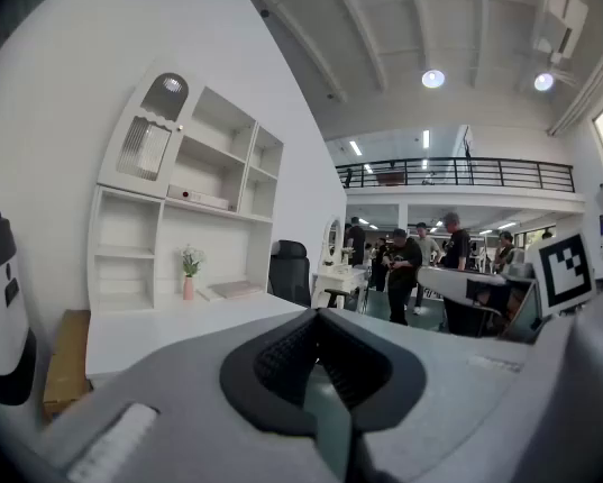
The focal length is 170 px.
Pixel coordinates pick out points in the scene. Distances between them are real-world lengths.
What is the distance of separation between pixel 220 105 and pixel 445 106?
19.937 feet

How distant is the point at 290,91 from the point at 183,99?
1.443 m

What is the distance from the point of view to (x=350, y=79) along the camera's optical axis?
365.3 centimetres

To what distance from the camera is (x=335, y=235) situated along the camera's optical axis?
2842 millimetres

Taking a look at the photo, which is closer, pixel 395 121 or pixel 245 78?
pixel 245 78

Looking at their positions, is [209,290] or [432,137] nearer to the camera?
[209,290]

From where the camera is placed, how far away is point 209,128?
93.7cm

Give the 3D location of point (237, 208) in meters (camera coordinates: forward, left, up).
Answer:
(0.972, 0.382, 0.192)

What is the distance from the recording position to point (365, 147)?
524.5 centimetres

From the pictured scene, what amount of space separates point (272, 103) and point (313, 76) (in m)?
4.220

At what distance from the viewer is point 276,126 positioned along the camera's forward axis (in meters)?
1.443

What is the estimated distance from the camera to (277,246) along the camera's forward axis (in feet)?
5.422

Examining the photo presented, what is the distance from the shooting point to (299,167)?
183.2 cm

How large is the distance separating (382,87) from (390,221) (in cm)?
440.4

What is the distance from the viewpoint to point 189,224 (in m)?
0.974

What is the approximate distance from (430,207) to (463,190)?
40.66 inches

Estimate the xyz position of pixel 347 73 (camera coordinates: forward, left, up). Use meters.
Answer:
(3.482, -1.231, 4.946)

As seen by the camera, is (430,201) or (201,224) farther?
(430,201)

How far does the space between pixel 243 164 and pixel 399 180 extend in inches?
198.84

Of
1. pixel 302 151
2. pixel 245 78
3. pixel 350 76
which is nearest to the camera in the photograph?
pixel 245 78

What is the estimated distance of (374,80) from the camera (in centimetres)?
346.5

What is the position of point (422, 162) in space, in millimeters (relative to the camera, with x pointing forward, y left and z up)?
(4075, -3709, 2411)

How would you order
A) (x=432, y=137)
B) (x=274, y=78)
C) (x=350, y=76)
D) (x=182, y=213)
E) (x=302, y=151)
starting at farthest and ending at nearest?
(x=432, y=137)
(x=350, y=76)
(x=302, y=151)
(x=274, y=78)
(x=182, y=213)
